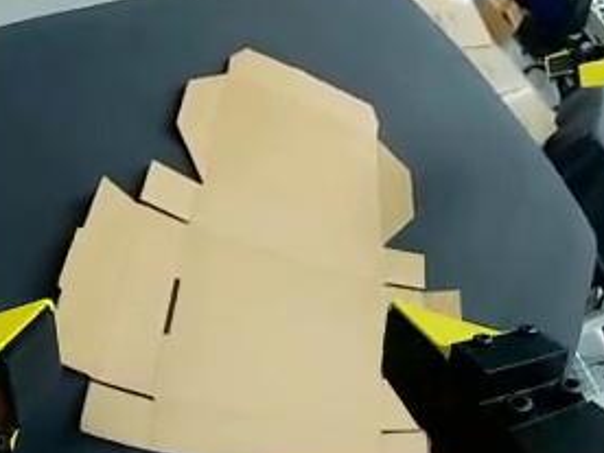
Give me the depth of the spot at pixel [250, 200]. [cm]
39.2
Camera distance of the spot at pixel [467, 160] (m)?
0.612
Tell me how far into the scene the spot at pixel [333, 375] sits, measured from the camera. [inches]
14.2
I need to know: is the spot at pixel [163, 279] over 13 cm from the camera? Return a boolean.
True
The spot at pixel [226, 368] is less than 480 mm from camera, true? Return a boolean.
True
